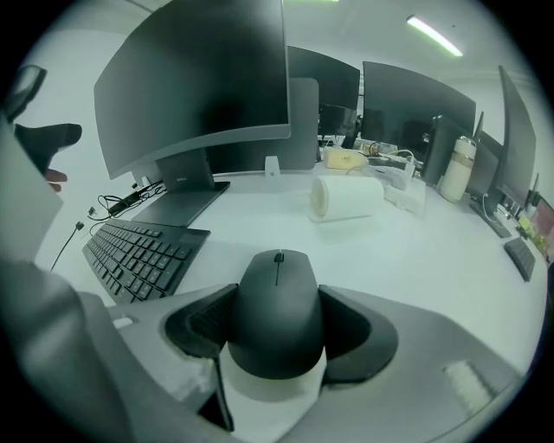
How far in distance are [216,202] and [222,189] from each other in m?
0.042

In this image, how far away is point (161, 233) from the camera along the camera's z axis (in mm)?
162

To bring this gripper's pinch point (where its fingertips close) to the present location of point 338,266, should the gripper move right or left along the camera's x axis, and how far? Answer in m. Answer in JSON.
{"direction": "right", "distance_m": 0.074}

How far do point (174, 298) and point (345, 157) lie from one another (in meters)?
0.499

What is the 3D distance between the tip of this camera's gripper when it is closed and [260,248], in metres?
0.057

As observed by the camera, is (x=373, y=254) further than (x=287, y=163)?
No

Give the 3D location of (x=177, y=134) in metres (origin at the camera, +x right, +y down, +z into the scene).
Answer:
(-0.152, -0.134, 0.151)

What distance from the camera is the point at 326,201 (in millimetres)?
163

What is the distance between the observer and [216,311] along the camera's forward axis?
2.90 inches

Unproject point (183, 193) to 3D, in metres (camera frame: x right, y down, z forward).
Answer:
(-0.243, -0.074, 0.298)

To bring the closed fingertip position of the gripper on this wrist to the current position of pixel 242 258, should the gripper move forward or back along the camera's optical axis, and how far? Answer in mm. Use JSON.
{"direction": "forward", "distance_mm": 41}

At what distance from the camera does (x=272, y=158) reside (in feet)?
1.114

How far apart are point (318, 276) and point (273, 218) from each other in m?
0.112

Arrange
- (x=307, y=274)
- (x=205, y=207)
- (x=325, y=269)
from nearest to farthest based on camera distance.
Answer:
(x=307, y=274)
(x=325, y=269)
(x=205, y=207)

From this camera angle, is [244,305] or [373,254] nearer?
[244,305]

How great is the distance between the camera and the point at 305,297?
0.092m

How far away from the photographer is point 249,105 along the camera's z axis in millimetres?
124

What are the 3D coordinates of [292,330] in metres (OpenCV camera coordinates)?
(0.010, 0.071, 0.071)

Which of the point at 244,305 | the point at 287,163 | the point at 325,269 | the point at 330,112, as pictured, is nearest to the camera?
the point at 244,305

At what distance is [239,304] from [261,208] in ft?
0.536

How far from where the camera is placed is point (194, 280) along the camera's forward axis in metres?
0.123

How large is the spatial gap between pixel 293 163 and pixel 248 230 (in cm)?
25.2

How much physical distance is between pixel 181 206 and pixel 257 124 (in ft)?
0.736

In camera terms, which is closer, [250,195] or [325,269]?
[325,269]

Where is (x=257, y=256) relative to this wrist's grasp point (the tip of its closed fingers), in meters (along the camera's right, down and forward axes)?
(-0.012, -0.018, 0.021)

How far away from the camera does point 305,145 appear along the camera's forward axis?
0.311 metres

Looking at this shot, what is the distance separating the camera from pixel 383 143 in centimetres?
43.2
